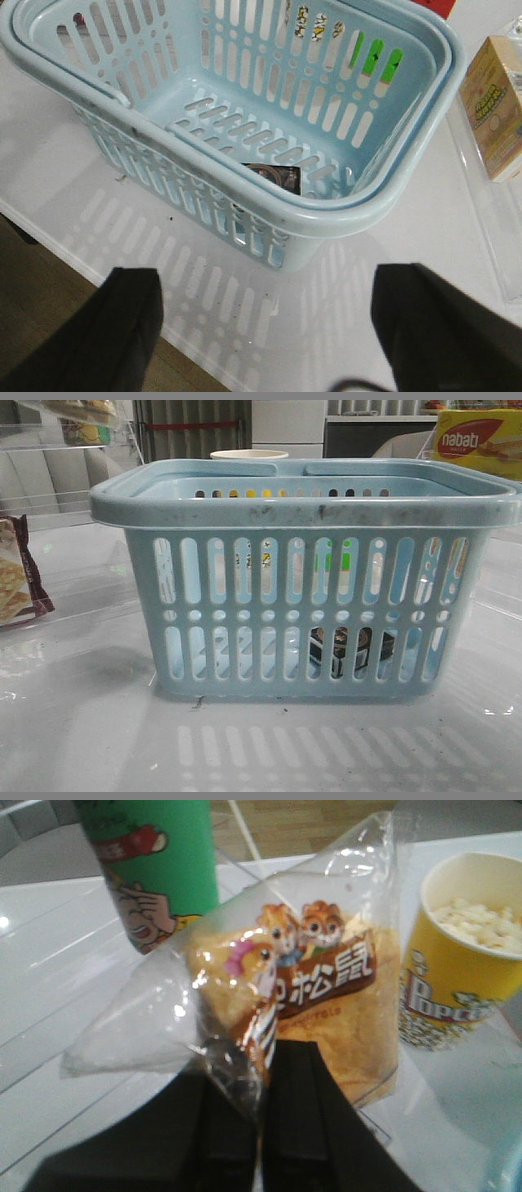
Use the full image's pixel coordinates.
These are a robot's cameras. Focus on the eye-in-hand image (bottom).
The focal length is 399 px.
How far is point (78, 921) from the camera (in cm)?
57.0
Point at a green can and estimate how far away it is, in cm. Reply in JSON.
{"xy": [156, 865], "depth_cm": 20.7}
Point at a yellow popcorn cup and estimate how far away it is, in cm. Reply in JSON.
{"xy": [460, 956], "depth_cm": 29.8}
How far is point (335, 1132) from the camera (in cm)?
7.7
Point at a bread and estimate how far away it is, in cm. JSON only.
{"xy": [326, 1004], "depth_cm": 12.2}
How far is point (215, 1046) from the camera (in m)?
0.096
